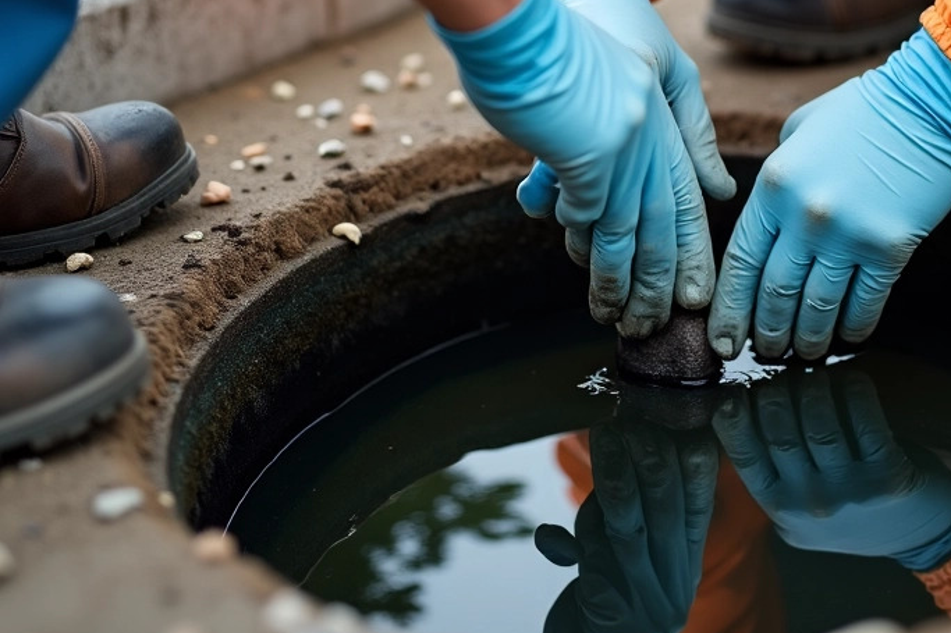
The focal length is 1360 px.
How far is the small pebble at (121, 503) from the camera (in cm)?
86.6
